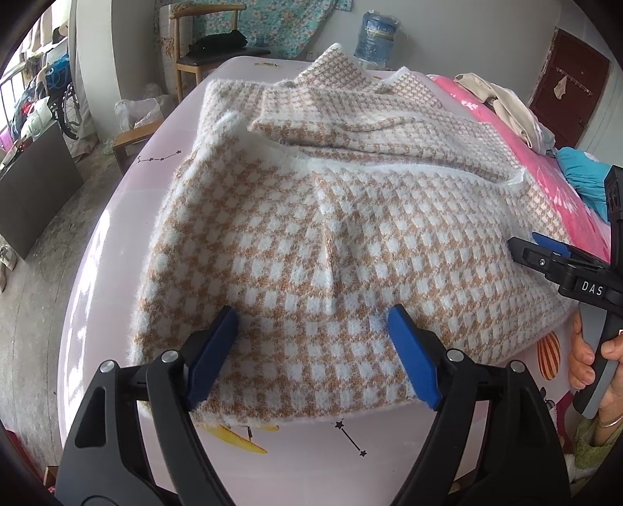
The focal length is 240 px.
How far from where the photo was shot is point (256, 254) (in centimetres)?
12.5

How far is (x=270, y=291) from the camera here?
4.63 inches

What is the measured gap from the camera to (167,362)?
0.064m

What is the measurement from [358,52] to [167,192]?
5.817 feet

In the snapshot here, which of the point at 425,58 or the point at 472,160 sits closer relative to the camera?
the point at 472,160

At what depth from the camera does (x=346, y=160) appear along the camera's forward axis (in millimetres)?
184

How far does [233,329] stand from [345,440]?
87 millimetres

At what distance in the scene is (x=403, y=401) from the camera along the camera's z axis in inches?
3.86

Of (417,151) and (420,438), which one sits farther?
(417,151)

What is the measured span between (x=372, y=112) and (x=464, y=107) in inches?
15.68

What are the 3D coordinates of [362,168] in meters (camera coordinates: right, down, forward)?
(0.037, -0.059, 0.168)

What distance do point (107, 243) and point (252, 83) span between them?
0.818ft

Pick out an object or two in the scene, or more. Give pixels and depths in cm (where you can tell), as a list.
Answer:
- pale pink bed sheet (116,233): 13.9 cm
- wooden chair (194,60): 74.1 cm
- water jug (375,37)
- dark board (35,187)
- fuzzy tan-and-white checked knit garment (331,217): 13.4 cm

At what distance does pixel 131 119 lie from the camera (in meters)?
0.900

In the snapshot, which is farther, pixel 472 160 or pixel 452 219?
pixel 472 160

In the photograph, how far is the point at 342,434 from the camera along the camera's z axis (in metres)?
0.101

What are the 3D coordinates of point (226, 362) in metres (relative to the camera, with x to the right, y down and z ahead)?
(-0.039, 0.051, 0.094)

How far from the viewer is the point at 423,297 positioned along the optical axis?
0.391 feet
